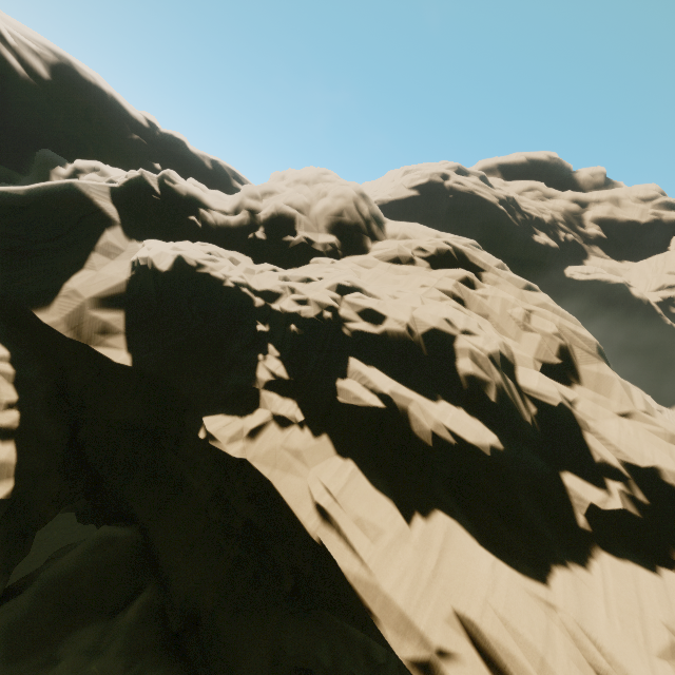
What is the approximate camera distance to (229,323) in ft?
51.6

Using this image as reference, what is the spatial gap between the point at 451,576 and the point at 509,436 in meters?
4.85

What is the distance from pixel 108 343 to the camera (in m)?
13.6

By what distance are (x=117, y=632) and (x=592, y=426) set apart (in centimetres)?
1752

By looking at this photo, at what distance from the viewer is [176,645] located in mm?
11531

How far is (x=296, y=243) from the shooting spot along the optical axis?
19.7m

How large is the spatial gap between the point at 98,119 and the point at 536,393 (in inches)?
1844

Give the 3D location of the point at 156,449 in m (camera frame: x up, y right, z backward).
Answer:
(-4.69, -7.55, -14.09)

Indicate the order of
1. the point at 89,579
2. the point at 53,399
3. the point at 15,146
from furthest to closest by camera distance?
the point at 15,146 > the point at 53,399 > the point at 89,579

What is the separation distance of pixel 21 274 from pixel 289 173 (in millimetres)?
18463

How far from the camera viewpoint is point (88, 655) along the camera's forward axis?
10195mm

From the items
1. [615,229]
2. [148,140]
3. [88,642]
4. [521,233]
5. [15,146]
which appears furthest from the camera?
[615,229]

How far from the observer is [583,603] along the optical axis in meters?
8.50

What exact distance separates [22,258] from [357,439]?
1609cm

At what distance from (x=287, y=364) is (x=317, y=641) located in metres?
9.54

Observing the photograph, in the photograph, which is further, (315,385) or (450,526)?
(315,385)

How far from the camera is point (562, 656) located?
24.5ft

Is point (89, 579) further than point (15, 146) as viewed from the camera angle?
No

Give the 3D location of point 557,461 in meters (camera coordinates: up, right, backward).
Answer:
(-4.30, 7.64, -11.72)

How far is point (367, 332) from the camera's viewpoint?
13172mm

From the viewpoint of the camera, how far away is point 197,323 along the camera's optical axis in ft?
50.4

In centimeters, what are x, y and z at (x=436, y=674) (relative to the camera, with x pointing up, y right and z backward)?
(-725, 212, -727)
